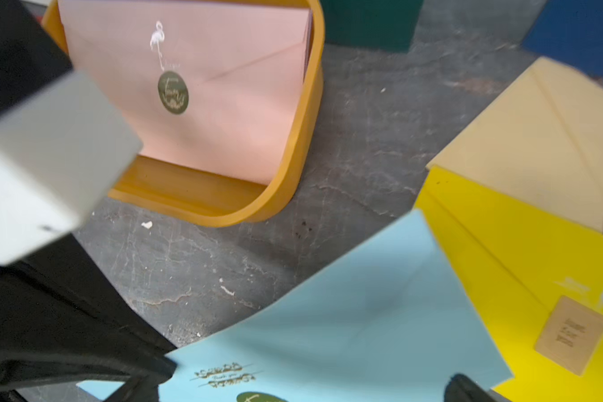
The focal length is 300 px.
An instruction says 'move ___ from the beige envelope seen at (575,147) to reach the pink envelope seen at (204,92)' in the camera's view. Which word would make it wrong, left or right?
right
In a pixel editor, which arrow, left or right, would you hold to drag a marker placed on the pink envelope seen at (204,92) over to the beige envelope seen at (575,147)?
right
